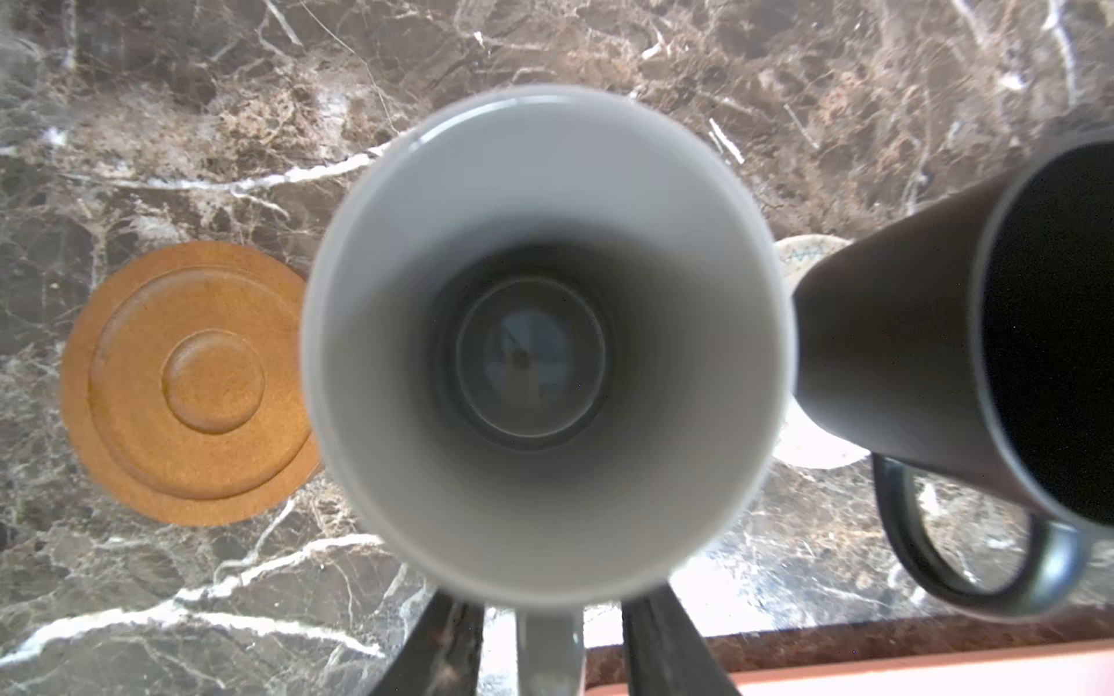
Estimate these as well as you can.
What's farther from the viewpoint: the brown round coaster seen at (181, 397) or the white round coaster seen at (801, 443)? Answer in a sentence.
Comparing the brown round coaster seen at (181, 397) with the white round coaster seen at (801, 443), the object at greater depth is the white round coaster.
